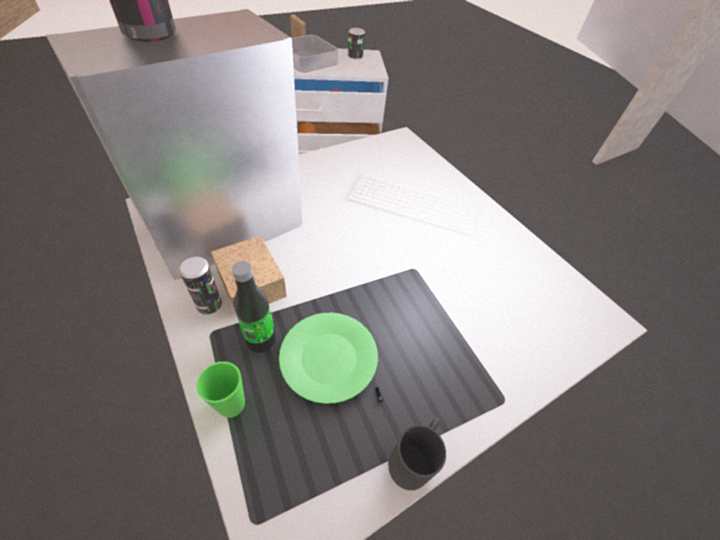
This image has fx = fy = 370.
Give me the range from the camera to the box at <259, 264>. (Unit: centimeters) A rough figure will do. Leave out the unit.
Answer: 79
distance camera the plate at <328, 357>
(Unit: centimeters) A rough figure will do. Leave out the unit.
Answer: 74
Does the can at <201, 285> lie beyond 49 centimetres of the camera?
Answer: yes
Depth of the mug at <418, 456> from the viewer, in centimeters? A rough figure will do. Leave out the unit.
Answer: 63
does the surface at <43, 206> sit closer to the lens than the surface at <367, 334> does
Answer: no
